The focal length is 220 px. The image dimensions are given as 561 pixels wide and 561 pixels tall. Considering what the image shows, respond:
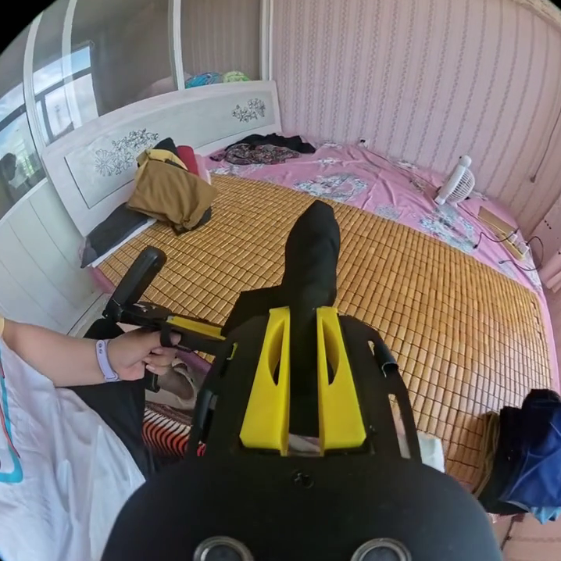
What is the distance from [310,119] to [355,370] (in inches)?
93.22

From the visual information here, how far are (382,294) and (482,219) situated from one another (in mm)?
1112

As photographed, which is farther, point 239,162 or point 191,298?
point 239,162

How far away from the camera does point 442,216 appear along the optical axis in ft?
3.173

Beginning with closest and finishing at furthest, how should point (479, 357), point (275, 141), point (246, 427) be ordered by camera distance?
point (246, 427)
point (479, 357)
point (275, 141)

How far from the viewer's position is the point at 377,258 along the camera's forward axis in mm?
732

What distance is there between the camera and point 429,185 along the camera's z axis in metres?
1.220

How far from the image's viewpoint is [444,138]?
4.220 ft

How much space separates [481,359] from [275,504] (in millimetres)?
744

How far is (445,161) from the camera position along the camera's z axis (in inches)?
55.05

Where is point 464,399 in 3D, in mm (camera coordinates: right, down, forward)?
(470, 294, 384)

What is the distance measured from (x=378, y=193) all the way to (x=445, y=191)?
41.2 centimetres

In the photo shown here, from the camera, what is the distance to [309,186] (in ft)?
3.687

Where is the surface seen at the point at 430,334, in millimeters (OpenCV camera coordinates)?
(427, 143, 523)

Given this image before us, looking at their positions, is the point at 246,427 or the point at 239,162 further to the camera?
the point at 239,162

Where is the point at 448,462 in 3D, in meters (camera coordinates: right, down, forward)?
(0.377, 0.403, 0.291)

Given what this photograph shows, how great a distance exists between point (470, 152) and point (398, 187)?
3.188ft

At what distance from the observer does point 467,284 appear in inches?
25.47

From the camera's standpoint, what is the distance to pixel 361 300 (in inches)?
24.09

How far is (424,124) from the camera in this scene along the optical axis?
1.314 metres

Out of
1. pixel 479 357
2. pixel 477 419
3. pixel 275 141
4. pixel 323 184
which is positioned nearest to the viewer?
pixel 477 419

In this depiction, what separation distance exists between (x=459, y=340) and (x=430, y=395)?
8.59 inches

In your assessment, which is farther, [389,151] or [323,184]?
[389,151]
